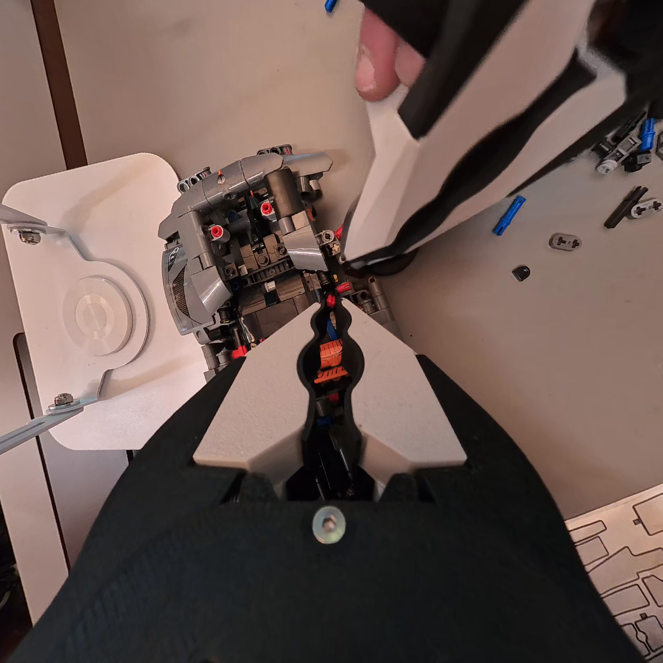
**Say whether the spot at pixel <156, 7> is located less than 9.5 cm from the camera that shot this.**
no

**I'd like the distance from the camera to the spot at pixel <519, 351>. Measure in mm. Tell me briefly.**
The camera sees the spot at pixel <519, 351> at a depth of 179 mm.

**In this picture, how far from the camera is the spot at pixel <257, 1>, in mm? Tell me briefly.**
Along the camera's viewing axis, the spot at pixel <257, 1> is 180 mm out.

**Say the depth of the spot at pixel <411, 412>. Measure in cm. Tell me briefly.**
The z-distance from the camera to the spot at pixel <411, 412> is 7.5 cm.

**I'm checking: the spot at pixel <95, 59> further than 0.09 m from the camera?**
yes

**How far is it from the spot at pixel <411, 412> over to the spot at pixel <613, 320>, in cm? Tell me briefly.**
The spot at pixel <411, 412> and the spot at pixel <613, 320> are 17.7 cm apart.

